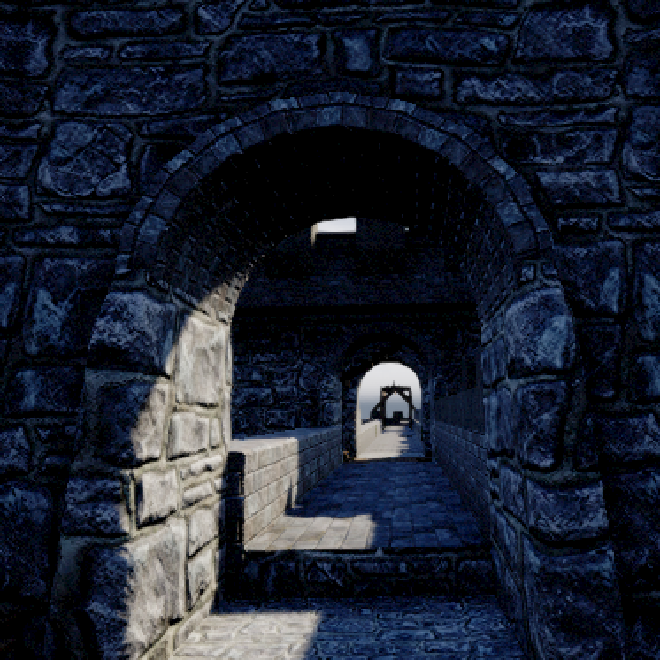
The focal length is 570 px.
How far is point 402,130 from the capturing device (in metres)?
4.38

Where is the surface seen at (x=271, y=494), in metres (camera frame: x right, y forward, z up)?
(-0.71, 7.48, -2.10)

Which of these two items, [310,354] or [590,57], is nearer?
[590,57]

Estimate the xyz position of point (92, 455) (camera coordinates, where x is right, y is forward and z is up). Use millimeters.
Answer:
(-1612, 4165, -861)

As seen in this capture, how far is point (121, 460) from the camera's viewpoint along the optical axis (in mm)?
4159

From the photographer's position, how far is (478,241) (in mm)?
5009

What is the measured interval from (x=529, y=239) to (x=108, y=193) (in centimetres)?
333

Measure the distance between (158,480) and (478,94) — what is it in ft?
13.0

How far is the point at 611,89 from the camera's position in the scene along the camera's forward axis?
4310mm

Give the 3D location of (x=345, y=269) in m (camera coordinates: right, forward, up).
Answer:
(0.53, 16.13, 1.75)

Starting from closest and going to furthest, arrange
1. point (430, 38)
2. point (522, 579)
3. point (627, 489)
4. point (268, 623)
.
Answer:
point (627, 489)
point (522, 579)
point (430, 38)
point (268, 623)

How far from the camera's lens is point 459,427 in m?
9.11

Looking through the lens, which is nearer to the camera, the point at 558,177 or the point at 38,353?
the point at 558,177

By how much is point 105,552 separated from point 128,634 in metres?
0.59

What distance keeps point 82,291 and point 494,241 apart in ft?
10.8

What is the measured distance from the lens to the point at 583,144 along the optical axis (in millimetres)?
4278

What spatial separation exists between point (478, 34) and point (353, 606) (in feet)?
17.6

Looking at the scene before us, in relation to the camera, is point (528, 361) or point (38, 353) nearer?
point (528, 361)

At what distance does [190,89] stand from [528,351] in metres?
3.43

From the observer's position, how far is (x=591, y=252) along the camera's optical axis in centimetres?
415

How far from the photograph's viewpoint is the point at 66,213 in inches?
187

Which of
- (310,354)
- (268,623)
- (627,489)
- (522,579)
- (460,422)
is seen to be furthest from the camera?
(310,354)

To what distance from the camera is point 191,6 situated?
4869 mm
